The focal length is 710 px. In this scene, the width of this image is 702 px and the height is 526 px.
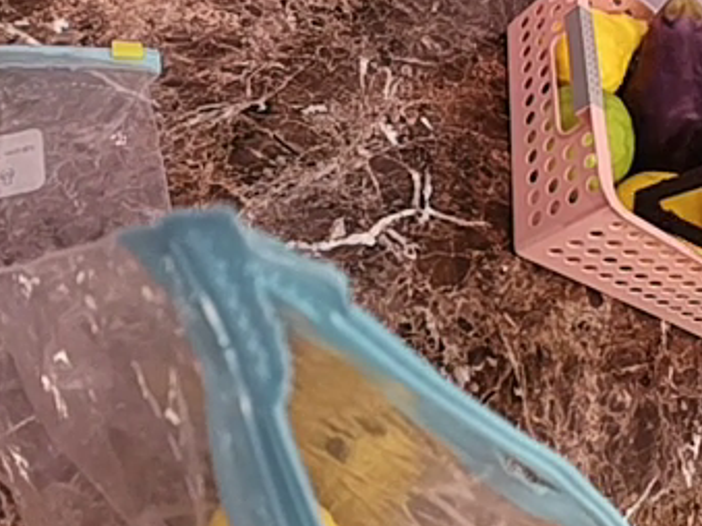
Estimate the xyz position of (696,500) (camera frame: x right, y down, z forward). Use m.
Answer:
(0.235, 0.159, 0.424)

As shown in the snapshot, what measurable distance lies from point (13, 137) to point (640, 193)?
0.337 metres

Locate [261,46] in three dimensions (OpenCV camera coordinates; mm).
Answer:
(-48, -114, 363)

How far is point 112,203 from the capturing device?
0.943 ft

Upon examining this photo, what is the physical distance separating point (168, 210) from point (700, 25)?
14.24 inches

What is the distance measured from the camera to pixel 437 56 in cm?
43.6

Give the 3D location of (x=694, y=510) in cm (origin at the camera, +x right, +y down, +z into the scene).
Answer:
(23.2, 16.5, 42.0)

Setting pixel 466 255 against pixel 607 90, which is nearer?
pixel 466 255

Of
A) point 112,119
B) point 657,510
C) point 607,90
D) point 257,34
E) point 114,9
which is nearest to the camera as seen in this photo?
point 112,119

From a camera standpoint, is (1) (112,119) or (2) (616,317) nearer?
(1) (112,119)

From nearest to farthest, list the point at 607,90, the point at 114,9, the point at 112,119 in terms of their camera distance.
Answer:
the point at 112,119 < the point at 114,9 < the point at 607,90

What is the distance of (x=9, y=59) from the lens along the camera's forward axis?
0.283m

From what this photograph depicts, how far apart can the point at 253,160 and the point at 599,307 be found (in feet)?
0.791

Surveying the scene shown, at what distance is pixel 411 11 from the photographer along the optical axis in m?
0.441

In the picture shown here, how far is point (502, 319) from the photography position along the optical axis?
15.03 inches

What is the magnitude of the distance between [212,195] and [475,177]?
16.8cm

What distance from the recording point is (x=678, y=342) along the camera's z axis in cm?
47.4

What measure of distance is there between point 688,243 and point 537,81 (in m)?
0.138

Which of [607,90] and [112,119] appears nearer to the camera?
[112,119]

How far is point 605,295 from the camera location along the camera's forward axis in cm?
44.3

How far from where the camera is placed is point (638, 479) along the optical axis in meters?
0.398

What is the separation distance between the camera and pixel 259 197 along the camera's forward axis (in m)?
0.328

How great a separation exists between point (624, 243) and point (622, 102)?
103 mm
